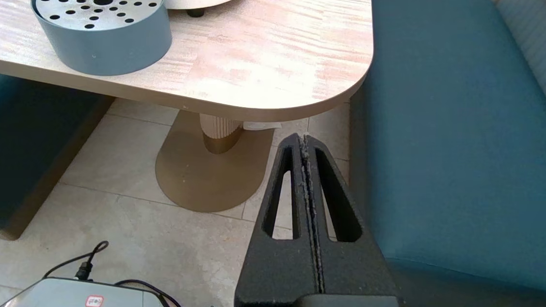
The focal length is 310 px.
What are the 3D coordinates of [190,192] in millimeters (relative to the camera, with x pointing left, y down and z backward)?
(276, 129, -1045)

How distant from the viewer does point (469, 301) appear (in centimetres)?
64.8

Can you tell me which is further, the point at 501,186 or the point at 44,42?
the point at 501,186

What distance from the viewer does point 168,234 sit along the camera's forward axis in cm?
95.9

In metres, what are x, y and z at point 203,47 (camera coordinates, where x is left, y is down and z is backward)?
(0.080, -0.122, -0.362)

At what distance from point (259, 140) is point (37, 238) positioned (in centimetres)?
77.1

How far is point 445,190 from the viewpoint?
0.638 m

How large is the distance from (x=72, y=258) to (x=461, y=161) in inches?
41.70

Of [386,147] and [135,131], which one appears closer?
[386,147]

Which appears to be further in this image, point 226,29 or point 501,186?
point 501,186

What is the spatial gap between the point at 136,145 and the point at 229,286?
0.613 metres

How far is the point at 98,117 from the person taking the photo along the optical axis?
3.775 feet

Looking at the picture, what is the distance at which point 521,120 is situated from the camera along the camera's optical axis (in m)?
0.777

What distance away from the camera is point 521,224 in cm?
60.6

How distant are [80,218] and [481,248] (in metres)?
1.066

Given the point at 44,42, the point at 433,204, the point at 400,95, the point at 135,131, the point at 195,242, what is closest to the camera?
the point at 44,42

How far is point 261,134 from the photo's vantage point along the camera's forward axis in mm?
1205

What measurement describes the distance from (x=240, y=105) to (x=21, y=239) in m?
0.991

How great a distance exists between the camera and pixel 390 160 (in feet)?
2.226

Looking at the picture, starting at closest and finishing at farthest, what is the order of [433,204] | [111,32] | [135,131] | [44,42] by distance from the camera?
[111,32]
[44,42]
[433,204]
[135,131]

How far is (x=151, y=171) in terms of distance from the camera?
3.557 ft

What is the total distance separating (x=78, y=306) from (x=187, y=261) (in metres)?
0.320

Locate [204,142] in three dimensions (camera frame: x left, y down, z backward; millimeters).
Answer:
(250, -41, -1143)
